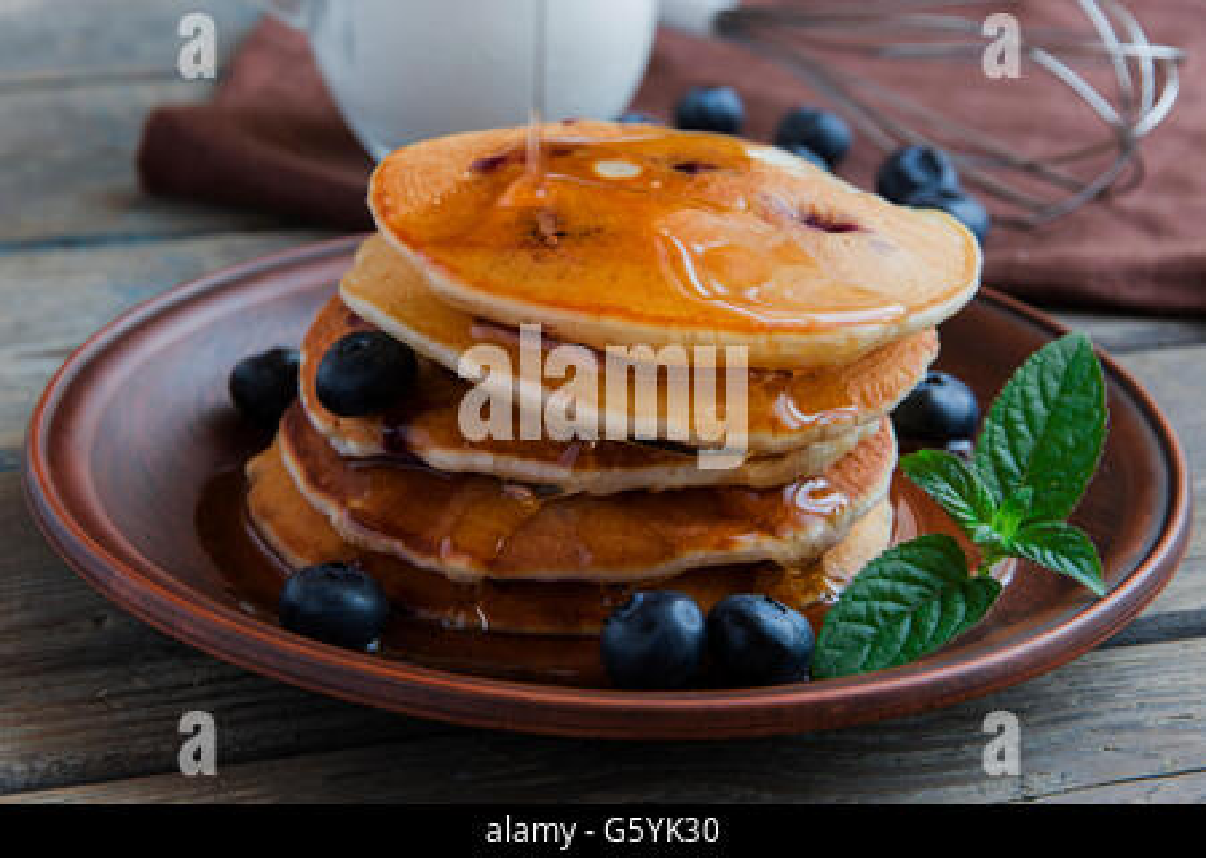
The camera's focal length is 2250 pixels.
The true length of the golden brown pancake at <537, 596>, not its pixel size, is 9 cm.
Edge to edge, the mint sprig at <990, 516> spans 4 cm.
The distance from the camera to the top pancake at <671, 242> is 34 cm.
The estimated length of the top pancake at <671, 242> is 9 cm.
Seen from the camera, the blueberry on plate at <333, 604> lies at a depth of 33 cm.
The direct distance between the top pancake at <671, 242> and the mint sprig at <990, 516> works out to 7 cm.
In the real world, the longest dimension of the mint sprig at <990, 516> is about 6 cm.
